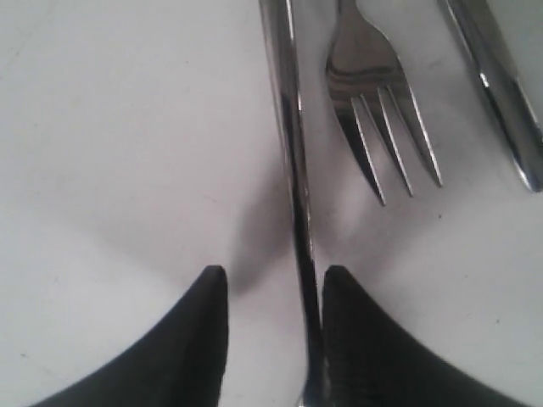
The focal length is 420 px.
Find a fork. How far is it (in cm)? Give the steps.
Pixel: (366, 80)
Endpoints: (335, 113), (409, 85)
Size in the image = √((409 - 335)² + (113 - 85)²) = 79 px
Actual size ≈ 2.3 cm
Distance = focal length × actual size / size in the image = 420 × 2.3 / 79 = 12.2 cm
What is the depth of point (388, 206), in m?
0.127
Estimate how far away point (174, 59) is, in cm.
12.1
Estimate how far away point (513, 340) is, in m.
0.132
